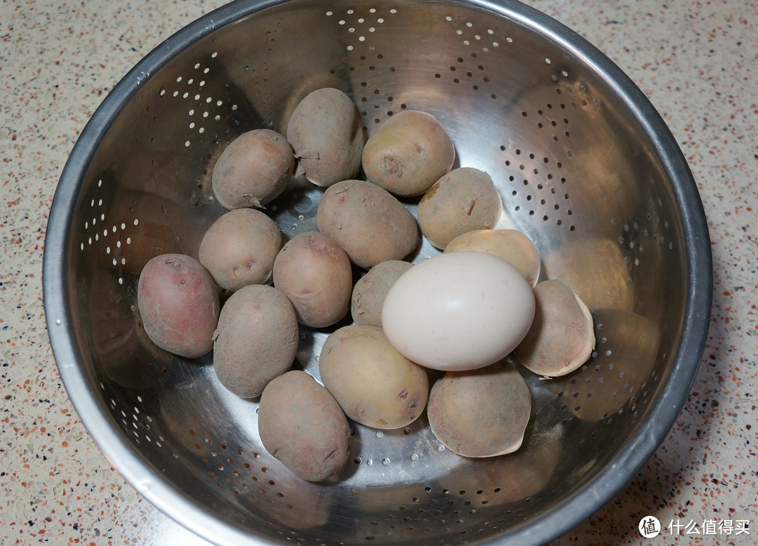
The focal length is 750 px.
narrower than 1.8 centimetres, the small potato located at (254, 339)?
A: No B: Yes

A

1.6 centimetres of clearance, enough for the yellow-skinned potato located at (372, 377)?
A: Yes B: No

B

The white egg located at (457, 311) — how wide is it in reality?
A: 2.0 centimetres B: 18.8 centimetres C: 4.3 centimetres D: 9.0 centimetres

C

